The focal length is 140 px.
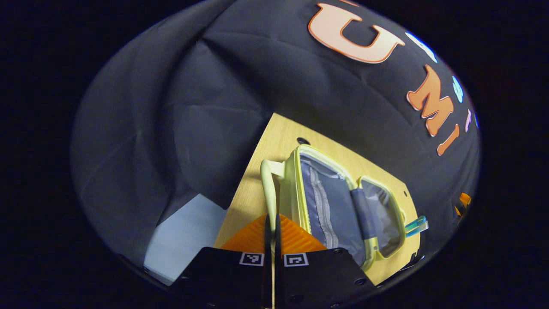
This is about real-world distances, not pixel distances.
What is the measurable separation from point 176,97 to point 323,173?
572 mm

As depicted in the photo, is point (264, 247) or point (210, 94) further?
point (210, 94)

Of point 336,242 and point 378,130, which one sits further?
point 378,130

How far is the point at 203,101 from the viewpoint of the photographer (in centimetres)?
45.7

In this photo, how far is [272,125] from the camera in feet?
1.661

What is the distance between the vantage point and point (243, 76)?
439 millimetres

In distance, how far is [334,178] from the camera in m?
0.337

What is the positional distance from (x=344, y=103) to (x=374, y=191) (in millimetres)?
397

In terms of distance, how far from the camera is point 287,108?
1.789 ft

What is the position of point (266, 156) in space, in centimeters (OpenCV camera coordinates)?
(-2.0, -0.2, 35.3)

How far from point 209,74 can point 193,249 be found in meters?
1.154

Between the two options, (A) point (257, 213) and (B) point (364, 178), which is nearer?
(A) point (257, 213)

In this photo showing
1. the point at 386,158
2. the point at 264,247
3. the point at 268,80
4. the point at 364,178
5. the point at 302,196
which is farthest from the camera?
the point at 386,158

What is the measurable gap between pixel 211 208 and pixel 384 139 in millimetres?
1247

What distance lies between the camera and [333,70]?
354 mm

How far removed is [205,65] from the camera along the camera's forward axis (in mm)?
348

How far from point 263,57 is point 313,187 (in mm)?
498

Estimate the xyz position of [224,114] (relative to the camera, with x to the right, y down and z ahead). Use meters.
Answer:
(-0.213, -0.211, 0.536)

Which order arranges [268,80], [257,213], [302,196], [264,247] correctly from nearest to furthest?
1. [264,247]
2. [302,196]
3. [257,213]
4. [268,80]

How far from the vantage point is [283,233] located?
10.0cm

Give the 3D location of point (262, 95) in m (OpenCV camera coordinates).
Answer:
(-0.045, -0.289, 0.505)

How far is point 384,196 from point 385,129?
13.38 inches

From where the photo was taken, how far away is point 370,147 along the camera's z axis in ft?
1.907
